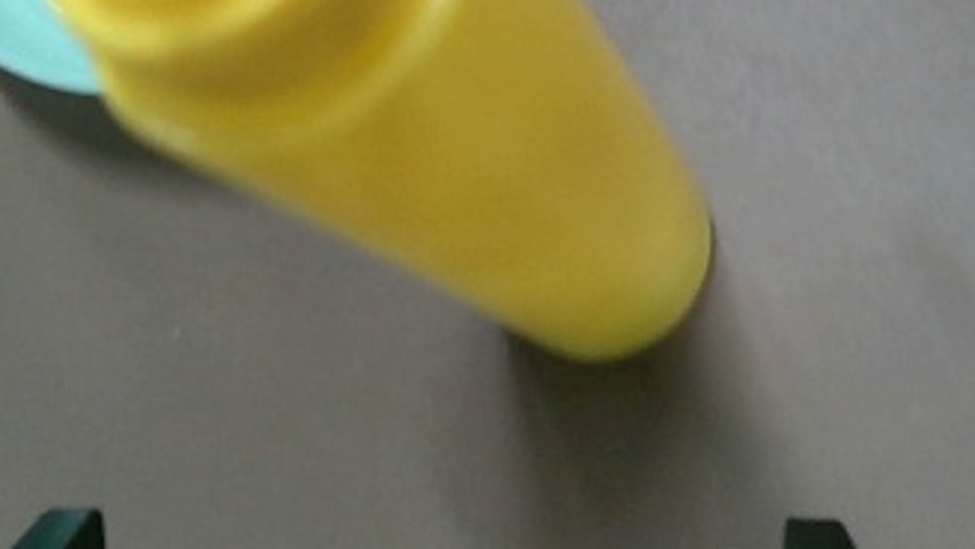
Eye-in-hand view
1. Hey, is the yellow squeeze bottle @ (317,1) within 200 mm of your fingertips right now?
Yes
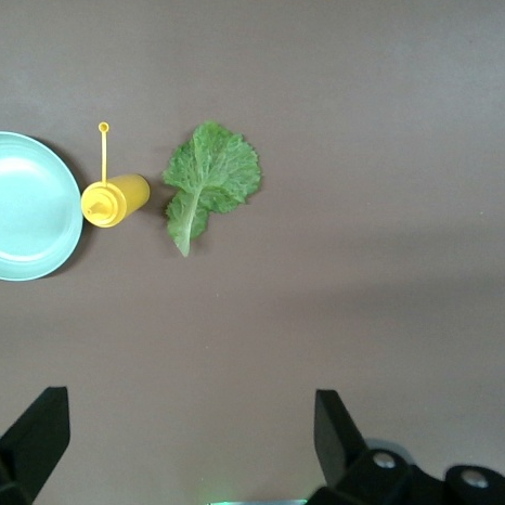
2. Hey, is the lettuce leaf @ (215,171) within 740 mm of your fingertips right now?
Yes
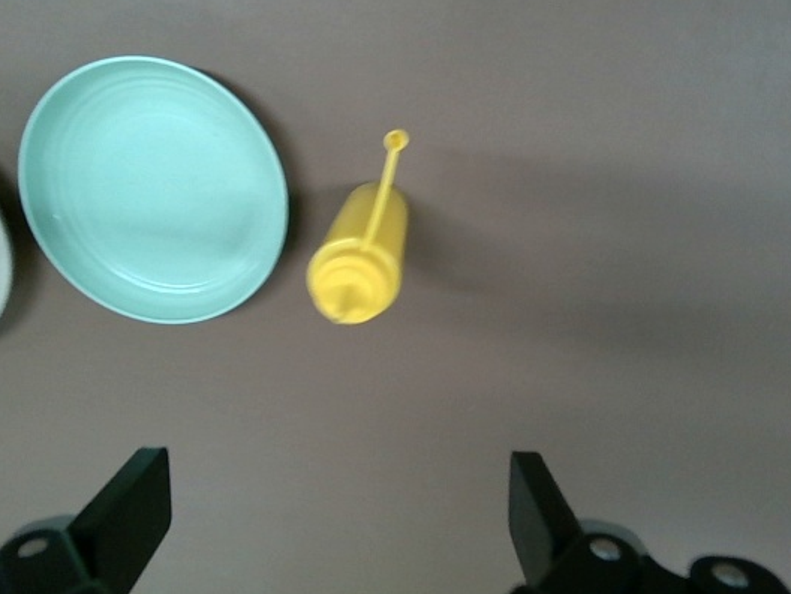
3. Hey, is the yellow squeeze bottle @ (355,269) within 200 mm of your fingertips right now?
Yes
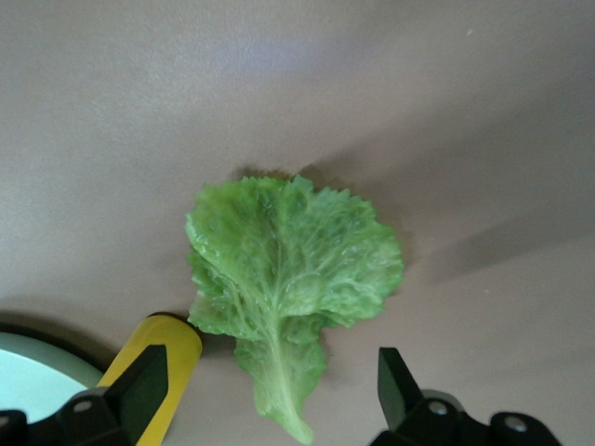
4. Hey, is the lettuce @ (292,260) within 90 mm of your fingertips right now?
Yes
